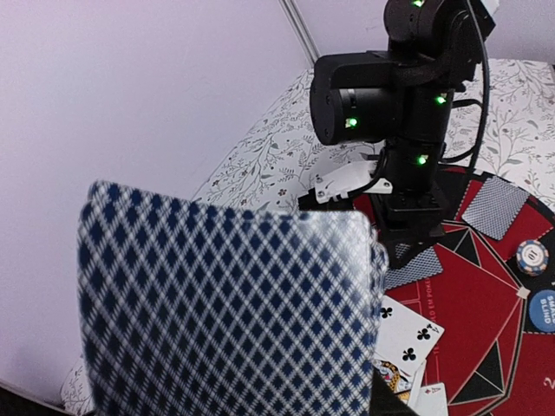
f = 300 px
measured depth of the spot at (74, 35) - 39.9 cm
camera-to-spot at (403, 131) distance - 22.9 cm
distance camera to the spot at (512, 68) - 45.6 cm
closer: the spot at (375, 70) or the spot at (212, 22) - the spot at (375, 70)
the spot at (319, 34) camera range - 81.0 cm
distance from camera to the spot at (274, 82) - 79.5 cm
